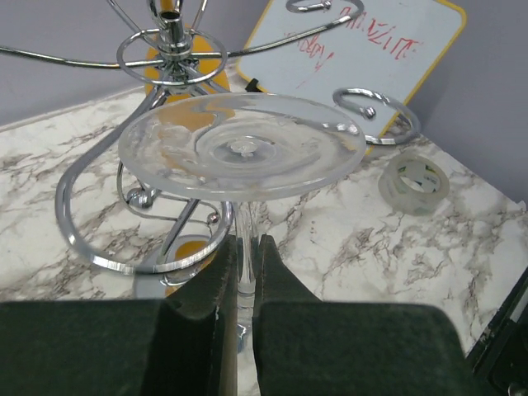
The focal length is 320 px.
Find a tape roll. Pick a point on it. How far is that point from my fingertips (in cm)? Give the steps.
Where the fingertips would meet: pixel (252, 243), depth ≈ 14.9 cm
Tape roll: pixel (415, 194), depth ≈ 53.0 cm
Forward = object depth - fingertip depth = 53.0 - 14.9 = 38.1 cm
Right of the fingertips ≈ 25.1 cm
Down from the fingertips ≈ -3.2 cm
Straight-line distance = √(forward² + right² + down²) = √(38.1² + 25.1² + (-3.2)²) = 45.7 cm
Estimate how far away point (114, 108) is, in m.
0.603
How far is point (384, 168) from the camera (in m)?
0.617
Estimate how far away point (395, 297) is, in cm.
46.2
